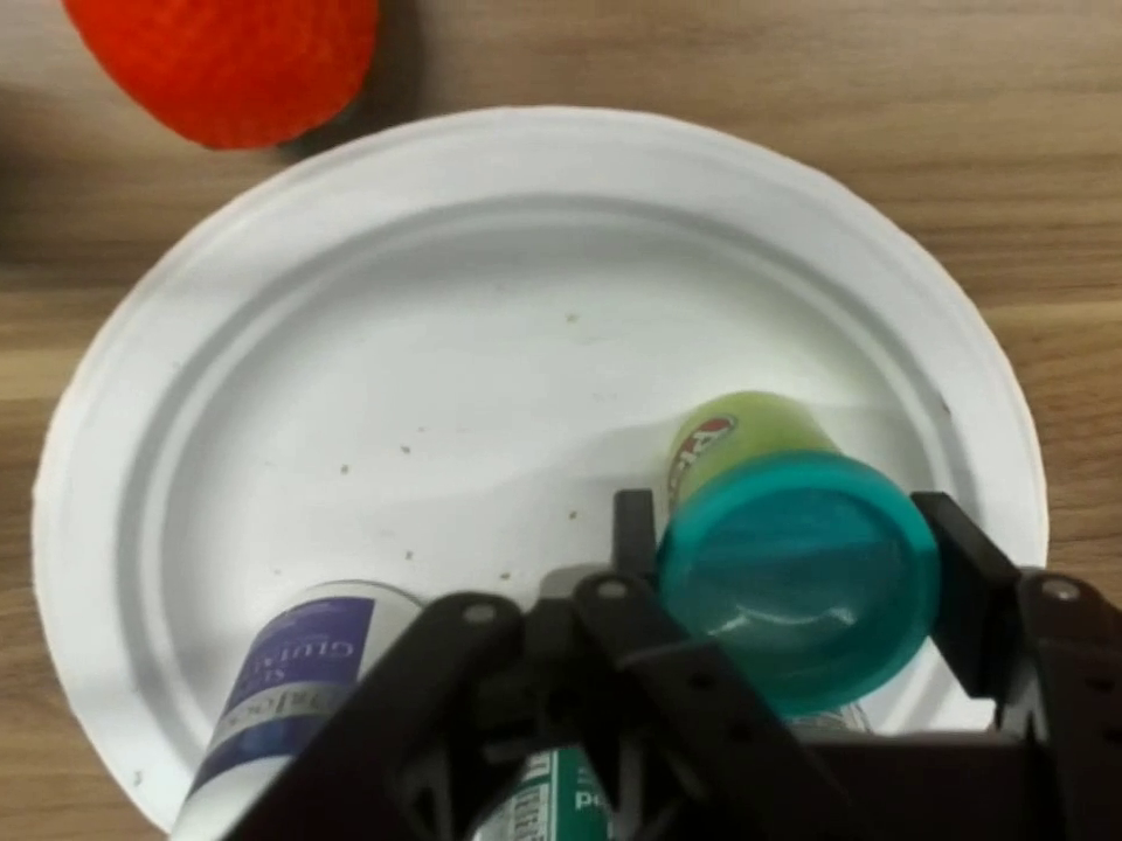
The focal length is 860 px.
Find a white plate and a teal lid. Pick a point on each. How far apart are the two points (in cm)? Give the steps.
White plate: pixel (408, 360), depth ≈ 18.4 cm
Teal lid: pixel (797, 562), depth ≈ 15.6 cm
Gap in the image plane ≈ 8.7 cm
Depth gap = 18.4 - 15.6 = 2.8 cm
Total distance = √(gap in the image plane² + depth gap²) = √(8.7² + 2.8²) = 9.1 cm
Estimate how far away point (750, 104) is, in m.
0.17
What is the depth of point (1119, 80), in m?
0.17
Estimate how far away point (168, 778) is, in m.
0.20
